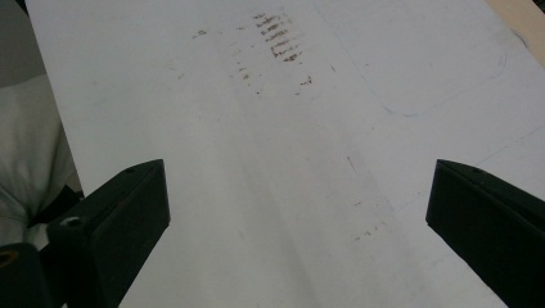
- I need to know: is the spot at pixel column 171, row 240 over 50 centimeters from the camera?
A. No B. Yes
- A
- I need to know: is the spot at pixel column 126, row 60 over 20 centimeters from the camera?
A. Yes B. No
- A
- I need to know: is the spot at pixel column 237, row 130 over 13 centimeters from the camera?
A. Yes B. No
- A
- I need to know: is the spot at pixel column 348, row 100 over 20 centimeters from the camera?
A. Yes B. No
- A
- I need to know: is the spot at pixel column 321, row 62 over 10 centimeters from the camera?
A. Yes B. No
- A
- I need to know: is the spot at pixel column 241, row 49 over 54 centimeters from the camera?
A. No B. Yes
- A
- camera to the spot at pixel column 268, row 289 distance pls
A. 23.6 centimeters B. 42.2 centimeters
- A
